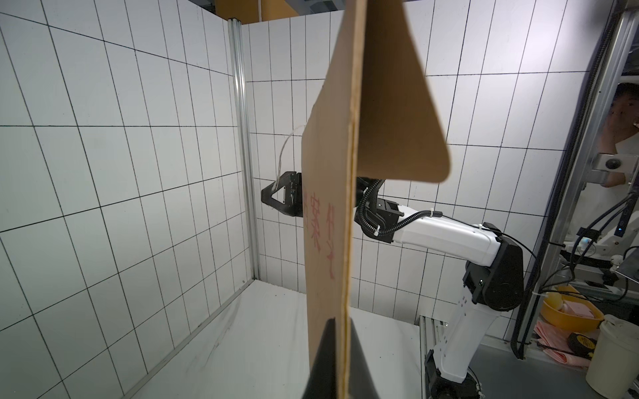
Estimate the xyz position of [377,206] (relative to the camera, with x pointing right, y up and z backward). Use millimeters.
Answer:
(86, -11, -405)

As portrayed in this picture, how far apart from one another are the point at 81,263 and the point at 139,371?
0.337m

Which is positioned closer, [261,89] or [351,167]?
[351,167]

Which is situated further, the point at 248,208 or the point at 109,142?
the point at 248,208

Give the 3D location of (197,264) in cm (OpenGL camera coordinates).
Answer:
(-44.1, -19.8, -74.2)

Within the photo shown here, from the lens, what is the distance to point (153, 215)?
593 millimetres

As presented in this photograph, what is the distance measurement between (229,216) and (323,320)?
839 millimetres

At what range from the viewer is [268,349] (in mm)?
681

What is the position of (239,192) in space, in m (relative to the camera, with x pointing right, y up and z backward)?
(-0.359, 0.032, -0.886)

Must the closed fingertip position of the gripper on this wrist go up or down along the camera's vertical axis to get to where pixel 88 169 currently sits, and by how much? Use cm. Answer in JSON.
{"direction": "up", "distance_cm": 11.0}

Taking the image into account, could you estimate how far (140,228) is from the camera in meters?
0.569

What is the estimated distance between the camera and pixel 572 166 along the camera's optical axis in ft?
1.721

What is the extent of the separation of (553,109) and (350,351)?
75.5 cm

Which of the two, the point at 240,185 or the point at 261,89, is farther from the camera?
the point at 240,185

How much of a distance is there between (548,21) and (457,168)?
13.78 inches

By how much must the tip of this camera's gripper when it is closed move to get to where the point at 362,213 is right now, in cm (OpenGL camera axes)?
(5.5, 2.9, -29.6)

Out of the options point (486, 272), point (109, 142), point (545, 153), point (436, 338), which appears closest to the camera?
point (486, 272)

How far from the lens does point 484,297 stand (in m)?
0.406

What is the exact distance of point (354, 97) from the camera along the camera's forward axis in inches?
2.44

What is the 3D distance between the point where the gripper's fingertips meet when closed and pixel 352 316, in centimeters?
81.1

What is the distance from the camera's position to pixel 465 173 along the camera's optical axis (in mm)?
650

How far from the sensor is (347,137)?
6.5 cm

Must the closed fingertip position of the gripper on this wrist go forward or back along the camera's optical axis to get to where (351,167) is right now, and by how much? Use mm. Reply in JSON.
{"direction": "back", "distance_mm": 30}

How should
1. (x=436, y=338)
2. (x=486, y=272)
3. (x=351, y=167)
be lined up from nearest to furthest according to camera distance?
(x=351, y=167) → (x=486, y=272) → (x=436, y=338)

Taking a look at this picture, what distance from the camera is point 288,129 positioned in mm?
797

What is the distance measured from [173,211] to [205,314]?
0.379m

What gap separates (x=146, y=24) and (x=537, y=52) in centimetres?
92.6
